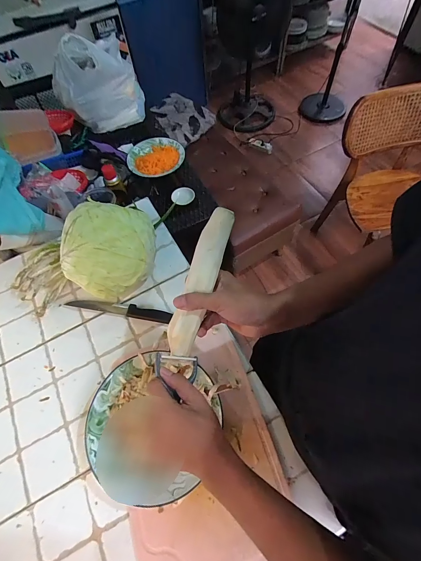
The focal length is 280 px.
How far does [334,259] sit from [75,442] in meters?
1.63

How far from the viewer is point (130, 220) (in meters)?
0.52

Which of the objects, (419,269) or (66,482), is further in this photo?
(66,482)

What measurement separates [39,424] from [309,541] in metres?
0.45

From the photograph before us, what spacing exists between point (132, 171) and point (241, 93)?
1774 mm

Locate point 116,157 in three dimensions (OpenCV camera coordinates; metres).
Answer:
(-0.324, -0.426, 0.957)

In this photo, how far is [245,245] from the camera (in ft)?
4.31

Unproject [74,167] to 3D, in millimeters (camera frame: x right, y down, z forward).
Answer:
(-475, -395, 964)

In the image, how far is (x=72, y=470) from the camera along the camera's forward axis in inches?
17.65

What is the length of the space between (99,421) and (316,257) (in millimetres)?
1534

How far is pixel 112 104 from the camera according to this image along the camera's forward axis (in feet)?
3.44

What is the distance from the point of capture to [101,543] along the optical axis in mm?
403

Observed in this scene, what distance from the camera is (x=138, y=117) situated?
112.4 cm

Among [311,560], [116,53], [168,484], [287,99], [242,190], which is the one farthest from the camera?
[287,99]

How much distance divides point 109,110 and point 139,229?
0.81 metres

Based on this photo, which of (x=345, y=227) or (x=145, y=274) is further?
(x=345, y=227)

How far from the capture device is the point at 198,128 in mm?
1519

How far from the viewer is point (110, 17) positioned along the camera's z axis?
1482 mm

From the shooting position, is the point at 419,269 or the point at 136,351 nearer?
the point at 419,269

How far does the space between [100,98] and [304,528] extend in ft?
4.21

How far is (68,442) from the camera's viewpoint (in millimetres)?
469

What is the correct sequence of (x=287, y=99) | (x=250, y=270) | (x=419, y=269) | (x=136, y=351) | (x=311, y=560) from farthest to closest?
(x=287, y=99) > (x=250, y=270) > (x=136, y=351) > (x=419, y=269) > (x=311, y=560)

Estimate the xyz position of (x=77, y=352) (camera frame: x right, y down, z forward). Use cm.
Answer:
(-26.0, 14.2, 54.0)
